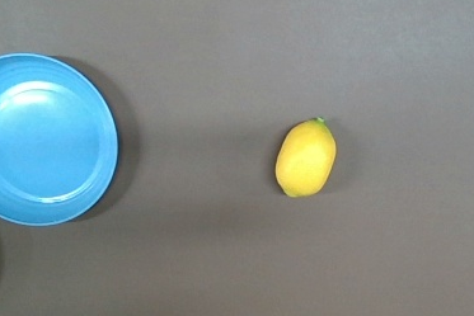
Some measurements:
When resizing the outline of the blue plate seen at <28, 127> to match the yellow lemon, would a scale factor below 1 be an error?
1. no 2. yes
1.
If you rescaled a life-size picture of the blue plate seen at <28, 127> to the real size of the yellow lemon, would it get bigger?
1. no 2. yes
1.
